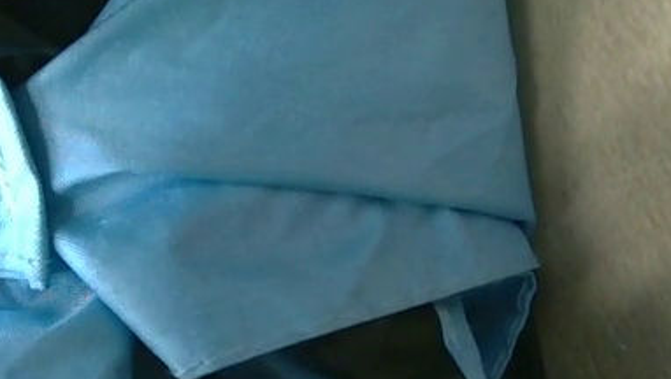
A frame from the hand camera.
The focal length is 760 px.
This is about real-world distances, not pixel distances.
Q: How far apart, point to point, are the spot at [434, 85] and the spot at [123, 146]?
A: roughly 36mm
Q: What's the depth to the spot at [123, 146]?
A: roughly 77mm
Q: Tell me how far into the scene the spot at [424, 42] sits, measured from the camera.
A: roughly 87mm
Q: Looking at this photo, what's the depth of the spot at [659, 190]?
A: roughly 87mm
